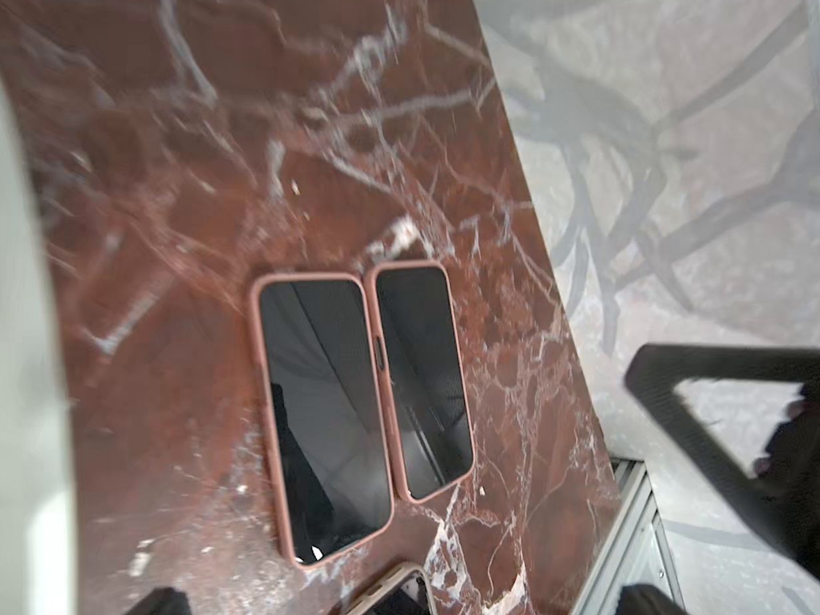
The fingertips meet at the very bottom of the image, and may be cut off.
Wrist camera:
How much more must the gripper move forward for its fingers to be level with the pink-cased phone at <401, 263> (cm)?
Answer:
Roughly 24.2 cm.
